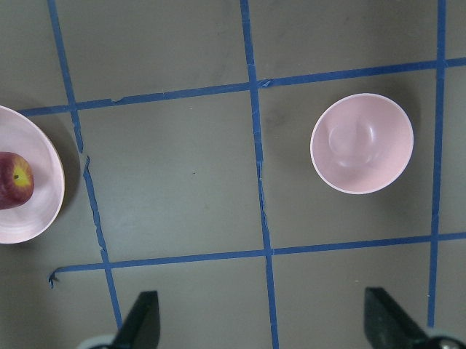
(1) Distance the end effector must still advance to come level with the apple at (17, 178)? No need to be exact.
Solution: 27 centimetres.
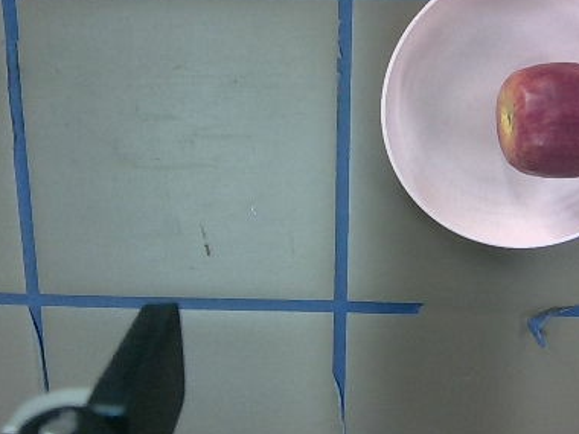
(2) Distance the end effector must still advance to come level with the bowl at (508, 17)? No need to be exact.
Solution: 35 centimetres.
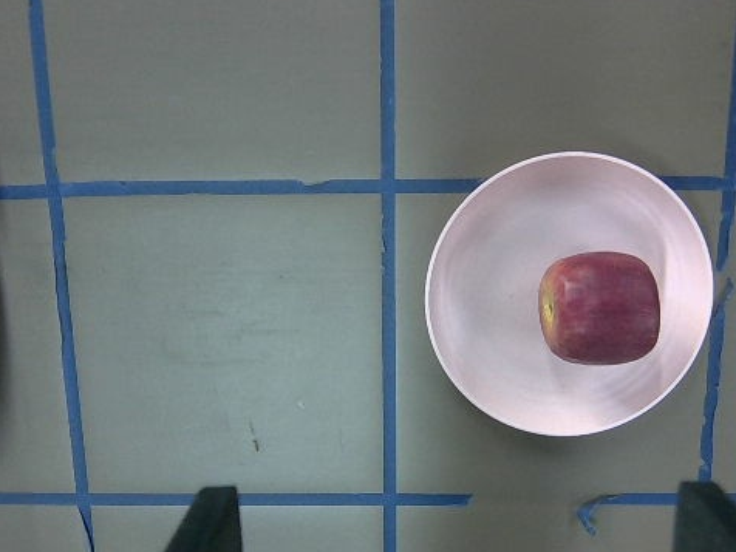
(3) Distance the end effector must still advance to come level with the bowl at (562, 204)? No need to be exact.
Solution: 36 centimetres.
